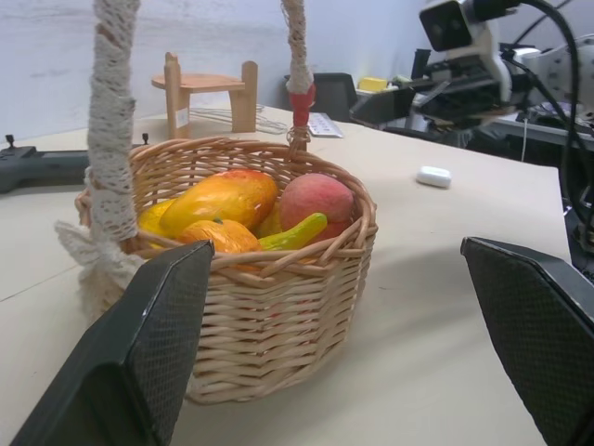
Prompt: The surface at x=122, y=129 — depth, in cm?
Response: 15.5

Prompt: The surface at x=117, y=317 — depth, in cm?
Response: 6.2

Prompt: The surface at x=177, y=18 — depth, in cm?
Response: 77.1

